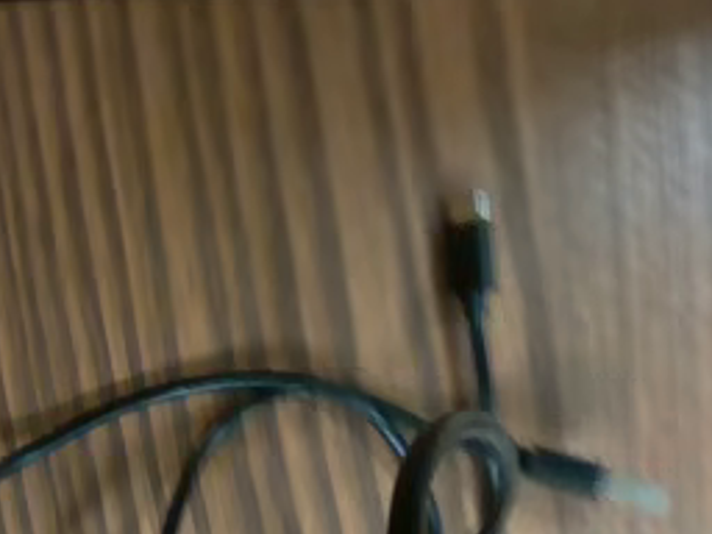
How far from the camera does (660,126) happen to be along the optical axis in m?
0.20

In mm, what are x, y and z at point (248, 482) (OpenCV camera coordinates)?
(-23, 46, 191)

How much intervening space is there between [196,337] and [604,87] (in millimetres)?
104

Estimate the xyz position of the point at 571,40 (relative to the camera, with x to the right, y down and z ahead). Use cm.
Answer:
(4.7, -4.9, 19.9)

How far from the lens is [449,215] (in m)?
0.20

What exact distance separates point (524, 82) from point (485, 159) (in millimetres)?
19

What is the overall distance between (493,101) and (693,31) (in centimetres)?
5.0

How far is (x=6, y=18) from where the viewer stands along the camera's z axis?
0.18 metres

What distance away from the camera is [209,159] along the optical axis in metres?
0.19

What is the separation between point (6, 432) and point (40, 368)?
0.01 m

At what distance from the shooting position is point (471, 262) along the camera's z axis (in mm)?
195

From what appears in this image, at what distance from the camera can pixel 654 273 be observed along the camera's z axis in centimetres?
20.2

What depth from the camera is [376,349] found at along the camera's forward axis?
0.19 meters

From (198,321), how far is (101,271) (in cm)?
2.2

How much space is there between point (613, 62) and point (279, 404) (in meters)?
0.10

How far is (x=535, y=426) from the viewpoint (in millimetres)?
199

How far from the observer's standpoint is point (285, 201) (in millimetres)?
191

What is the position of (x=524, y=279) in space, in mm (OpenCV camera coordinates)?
(37, 3, 198)
